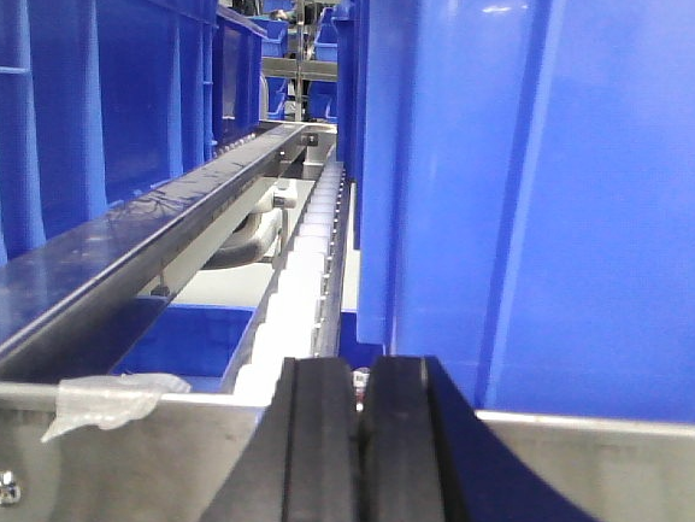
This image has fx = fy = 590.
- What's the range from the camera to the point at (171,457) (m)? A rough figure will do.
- 0.18 meters.
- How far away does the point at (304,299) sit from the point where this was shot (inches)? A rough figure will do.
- 12 inches.
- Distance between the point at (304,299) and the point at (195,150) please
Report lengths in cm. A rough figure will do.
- 28 centimeters.
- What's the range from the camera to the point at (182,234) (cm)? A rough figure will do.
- 35 centimeters.
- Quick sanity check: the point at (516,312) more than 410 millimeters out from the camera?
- Nope.
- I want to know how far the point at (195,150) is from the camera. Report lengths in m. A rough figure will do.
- 0.53 meters.
